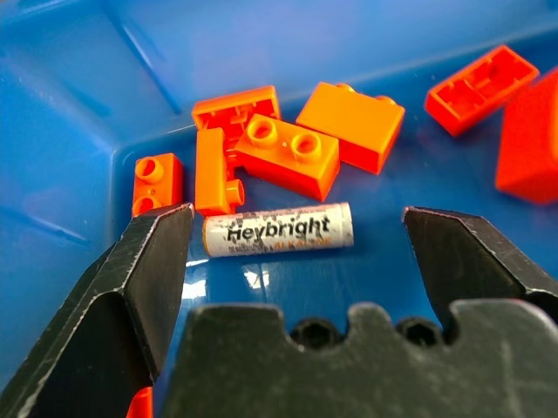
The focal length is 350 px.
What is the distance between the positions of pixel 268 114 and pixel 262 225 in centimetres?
4.7

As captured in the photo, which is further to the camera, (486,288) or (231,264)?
(231,264)

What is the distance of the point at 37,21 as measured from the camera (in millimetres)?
106

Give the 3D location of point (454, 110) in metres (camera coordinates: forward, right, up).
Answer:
(0.129, 0.068, 0.037)

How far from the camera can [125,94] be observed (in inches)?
5.38

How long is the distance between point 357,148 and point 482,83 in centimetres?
5.6

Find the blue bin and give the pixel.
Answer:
[105,78]

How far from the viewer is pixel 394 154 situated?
13.7cm

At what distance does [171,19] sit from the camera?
0.369 feet

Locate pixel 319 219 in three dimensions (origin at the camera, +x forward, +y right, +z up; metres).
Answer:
(0.120, 0.016, -0.004)

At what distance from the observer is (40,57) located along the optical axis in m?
0.115

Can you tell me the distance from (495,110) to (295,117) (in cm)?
8.0

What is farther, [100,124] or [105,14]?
[100,124]

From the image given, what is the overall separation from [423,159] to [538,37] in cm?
7.2

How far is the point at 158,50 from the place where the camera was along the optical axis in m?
0.122

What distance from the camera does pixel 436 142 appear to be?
135 mm

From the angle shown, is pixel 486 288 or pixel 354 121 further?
pixel 354 121

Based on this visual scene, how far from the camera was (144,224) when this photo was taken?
3.04 inches
